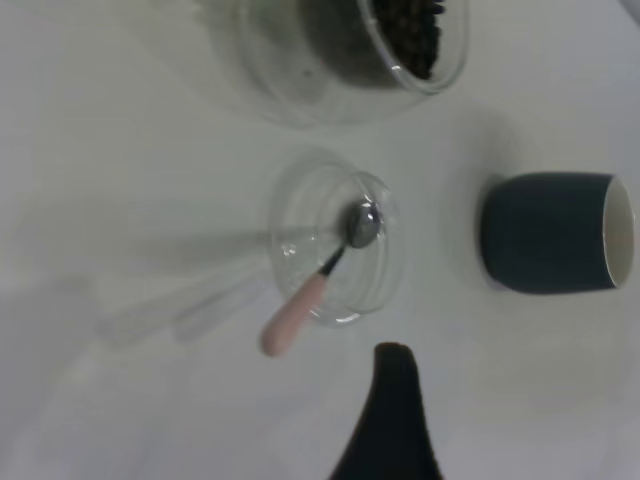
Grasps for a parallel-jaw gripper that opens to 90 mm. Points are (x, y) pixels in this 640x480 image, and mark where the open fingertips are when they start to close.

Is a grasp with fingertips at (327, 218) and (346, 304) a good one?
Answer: No

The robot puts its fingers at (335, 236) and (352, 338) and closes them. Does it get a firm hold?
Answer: No

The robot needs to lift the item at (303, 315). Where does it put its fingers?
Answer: [[249, 259], [279, 358]]

